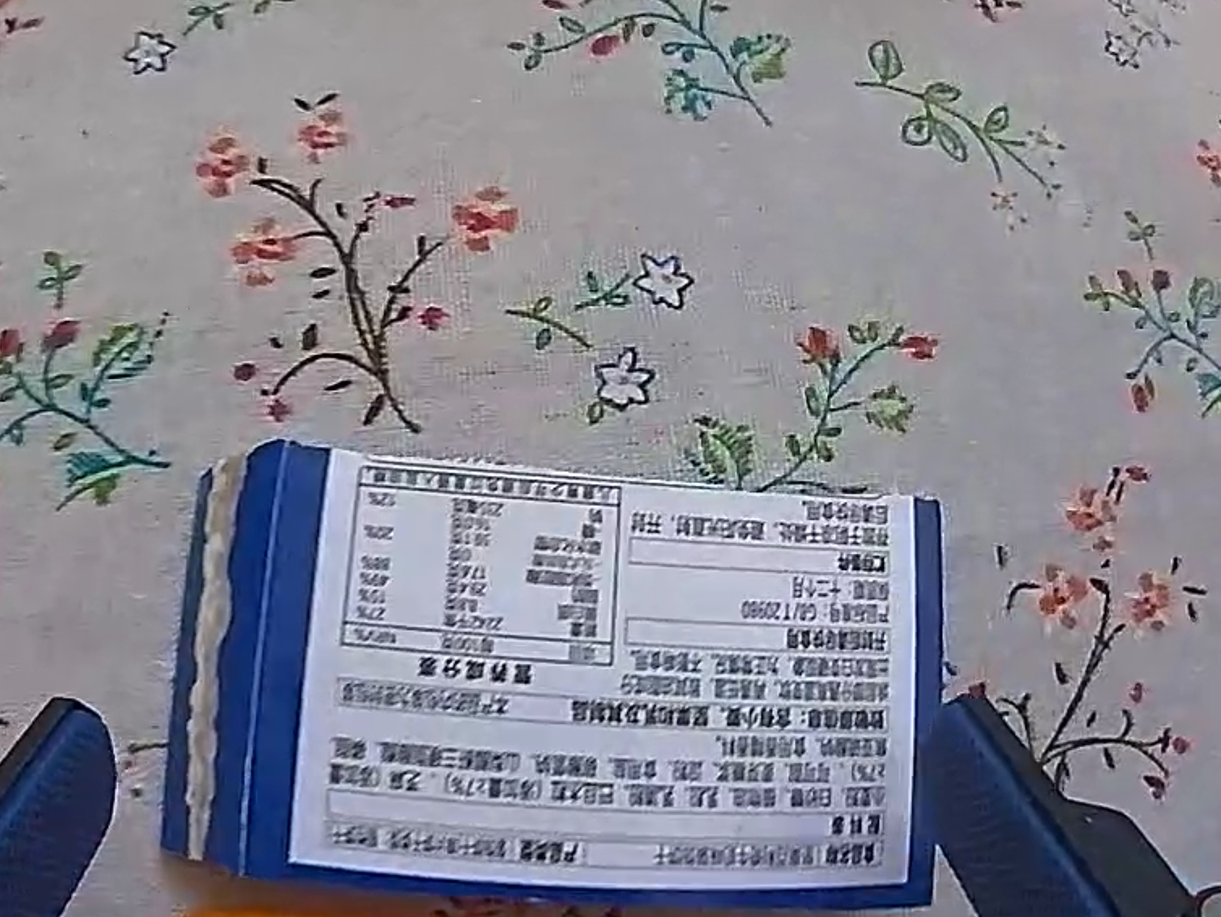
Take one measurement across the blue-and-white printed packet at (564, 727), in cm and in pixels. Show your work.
Actual size ≈ 5.4 cm
Edge pixels: (552, 897), (583, 476)
Size in pixels = √((583 - 552)² + (897 - 476)²) = 422 px
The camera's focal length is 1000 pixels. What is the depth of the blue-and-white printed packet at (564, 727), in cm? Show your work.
Depth = focal length · actual size / size in pixels = 1000 · 5.4 / 422 = 12.8 cm
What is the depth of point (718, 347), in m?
0.154
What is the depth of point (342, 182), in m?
0.159
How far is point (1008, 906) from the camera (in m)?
0.086
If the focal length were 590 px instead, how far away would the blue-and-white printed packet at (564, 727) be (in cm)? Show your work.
Depth = focal length · actual size / size in pixels = 590 · 5.4 / 422 = 7.5 cm
